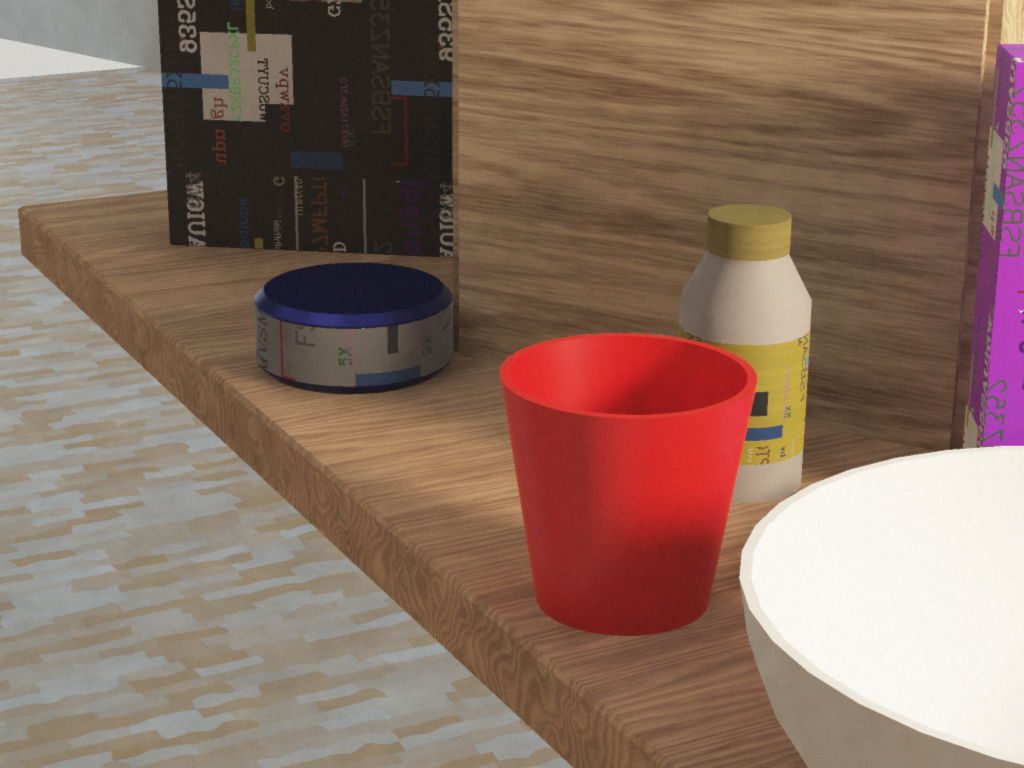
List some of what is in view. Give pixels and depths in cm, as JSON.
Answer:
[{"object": "can", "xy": [354, 327], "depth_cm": 84.0}]

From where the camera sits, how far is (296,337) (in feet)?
2.779

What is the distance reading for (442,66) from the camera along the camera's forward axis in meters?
1.015

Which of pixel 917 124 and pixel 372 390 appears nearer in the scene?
pixel 917 124

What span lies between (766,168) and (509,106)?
11.8 centimetres

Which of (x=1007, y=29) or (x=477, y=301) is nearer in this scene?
(x=1007, y=29)

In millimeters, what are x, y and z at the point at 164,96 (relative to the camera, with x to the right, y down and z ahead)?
(-177, -146, 1040)

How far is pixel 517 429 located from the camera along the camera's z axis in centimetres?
63.4

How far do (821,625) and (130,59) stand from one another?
16.323ft

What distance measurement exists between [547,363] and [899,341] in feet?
0.602

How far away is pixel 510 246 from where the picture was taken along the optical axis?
872 millimetres

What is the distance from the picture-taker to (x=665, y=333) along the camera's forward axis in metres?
0.845

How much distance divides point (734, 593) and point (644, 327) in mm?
199

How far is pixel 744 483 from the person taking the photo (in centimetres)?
74.4

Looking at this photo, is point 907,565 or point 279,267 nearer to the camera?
point 907,565

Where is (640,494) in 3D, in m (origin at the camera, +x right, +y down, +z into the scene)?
(0.039, 0.034, 0.620)

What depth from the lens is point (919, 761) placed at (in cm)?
44.2

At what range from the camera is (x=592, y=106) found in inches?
32.76
